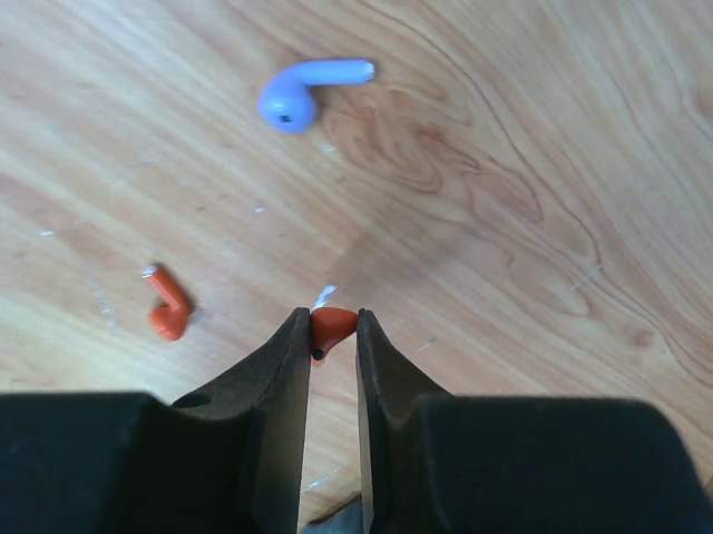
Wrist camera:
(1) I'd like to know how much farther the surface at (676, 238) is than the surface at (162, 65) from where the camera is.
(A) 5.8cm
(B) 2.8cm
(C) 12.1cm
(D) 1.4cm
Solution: (B) 2.8cm
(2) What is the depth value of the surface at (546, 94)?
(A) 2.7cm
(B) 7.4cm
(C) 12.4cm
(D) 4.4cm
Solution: (C) 12.4cm
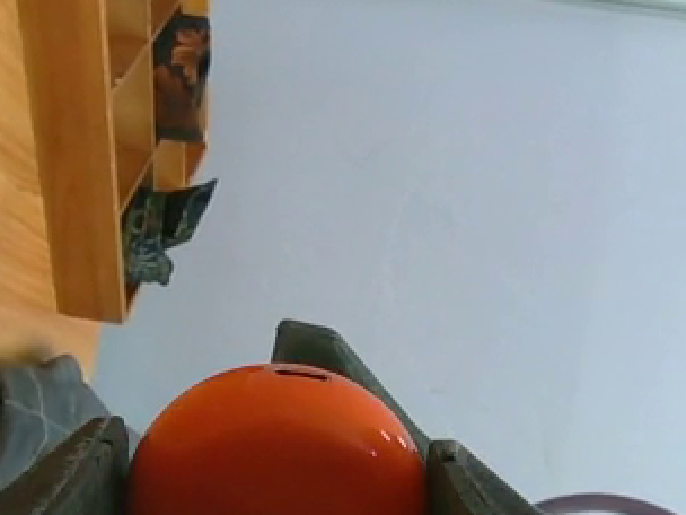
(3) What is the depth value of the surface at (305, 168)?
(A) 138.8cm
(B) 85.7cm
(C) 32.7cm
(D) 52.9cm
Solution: (B) 85.7cm
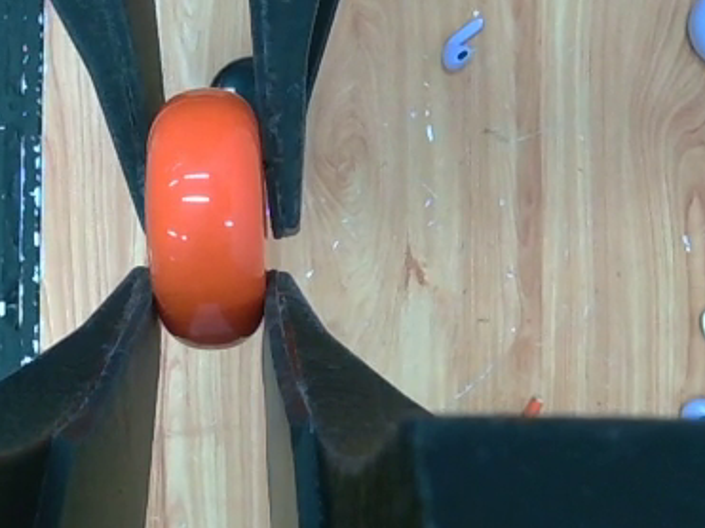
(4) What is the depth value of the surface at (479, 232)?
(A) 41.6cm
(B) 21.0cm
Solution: (A) 41.6cm
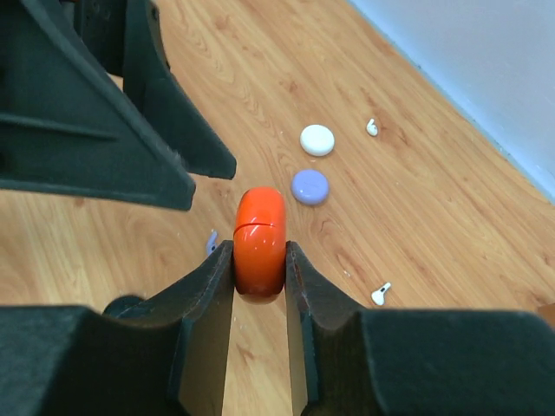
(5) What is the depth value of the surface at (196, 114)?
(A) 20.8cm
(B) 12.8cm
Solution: (A) 20.8cm
